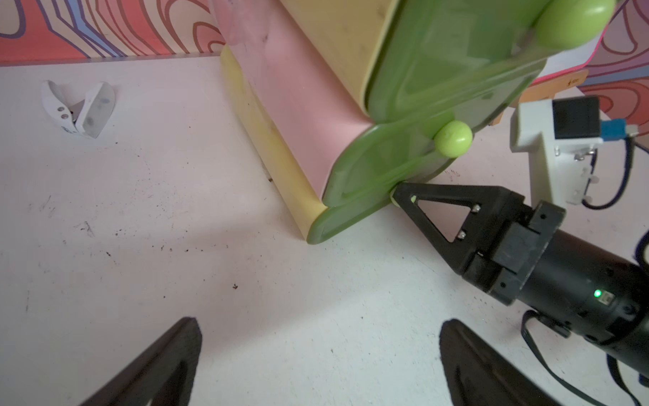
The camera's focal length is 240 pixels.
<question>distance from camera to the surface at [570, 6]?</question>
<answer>0.09 meters.</answer>
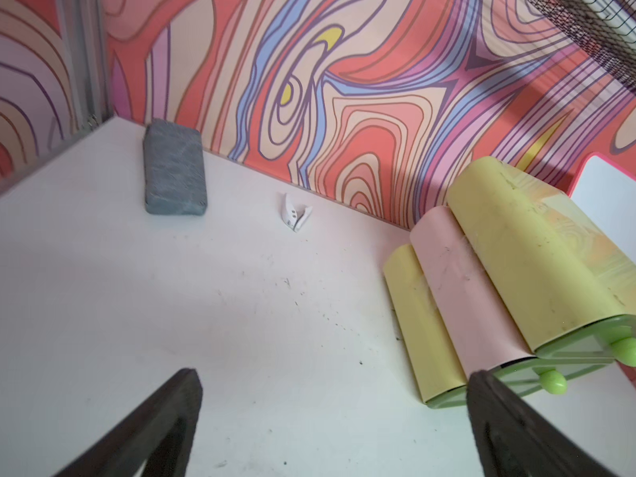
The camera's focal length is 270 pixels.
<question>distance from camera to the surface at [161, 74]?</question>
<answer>0.43 meters.</answer>
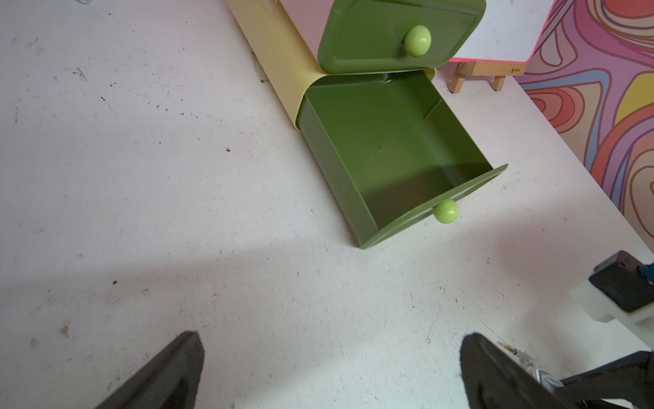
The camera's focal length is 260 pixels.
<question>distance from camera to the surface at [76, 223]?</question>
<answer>0.18 meters.</answer>
